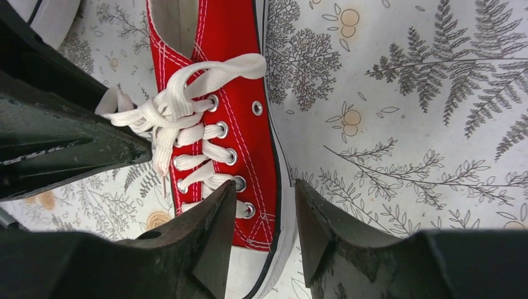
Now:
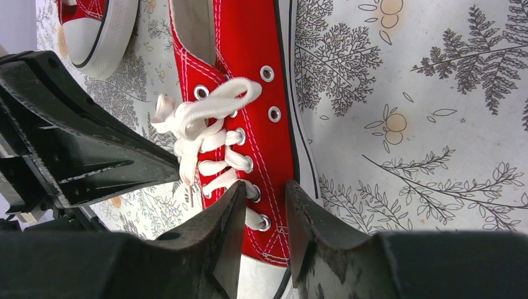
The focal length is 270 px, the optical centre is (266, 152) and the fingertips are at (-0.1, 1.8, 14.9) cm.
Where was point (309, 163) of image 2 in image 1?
[282, 154]
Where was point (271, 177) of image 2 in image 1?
[255, 166]
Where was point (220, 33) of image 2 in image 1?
[204, 29]
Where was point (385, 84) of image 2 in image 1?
[344, 84]
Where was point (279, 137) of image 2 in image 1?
[261, 129]
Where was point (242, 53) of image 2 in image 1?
[222, 48]
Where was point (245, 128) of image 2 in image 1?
[227, 120]
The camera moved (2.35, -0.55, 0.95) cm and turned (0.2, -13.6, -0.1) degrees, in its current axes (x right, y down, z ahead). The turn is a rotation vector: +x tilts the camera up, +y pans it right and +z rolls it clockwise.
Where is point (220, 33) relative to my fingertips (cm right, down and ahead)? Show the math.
In image 1: (204, 29)
Lens distortion: small
Without the rotation = (204, 29) rotated by (-0.2, 13.6, 0.1) degrees = (269, 33)
Parallax in x = 269 − 220 = 49 px
Pixels from centre = 269 − 266 = 3 px
Depth = (focal length × move right − pixels from centre × move ahead) / parallax = (270 × 2.35 − 3 × 0.95) / 49 = (634.5 − 2.85) / 49 = 631.65 / 49 = 12.9 cm
Right of the camera = (x − centre x) × depth / focal length = (220 − 266) × 12.9 / 270 = -2.2 cm
Down from the camera = (y − centre y) × depth / focal length = (33 − 152) × 12.9 / 270 = -5.7 cm
From the fingertips = (right, down, depth) − fingertips = (-2.2, -5.7, 12.9) − (-0.1, 1.8, 14.9) = (-2.1, -7.5, -2.0) cm
Between the fingers? no
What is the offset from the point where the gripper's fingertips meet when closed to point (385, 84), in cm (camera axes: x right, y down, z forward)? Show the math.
In image 1: (344, 84)
Lens distortion: small
Without the rotation = (344, 84) rotated by (-0.2, 13.6, 0.1) degrees = (420, 78)
Parallax in x = 420 − 385 = 35 px
Pixels from centre = 420 − 266 = 154 px
Depth = (focal length × move right − pixels from centre × move ahead) / parallax = (270 × 2.35 − 154 × 0.95) / 35 = (634.5 − 146.3) / 35 = 488.2 / 35 = 13.9 cm
Right of the camera = (x − centre x) × depth / focal length = (385 − 266) × 13.9 / 270 = 6.1 cm
Down from the camera = (y − centre y) × depth / focal length = (84 − 152) × 13.9 / 270 = -3.5 cm
From the fingertips = (right, down, depth) − fingertips = (6.1, -3.5, 13.9) − (-0.1, 1.8, 14.9) = (6.2, -5.3, -1.0) cm
Between the fingers? no
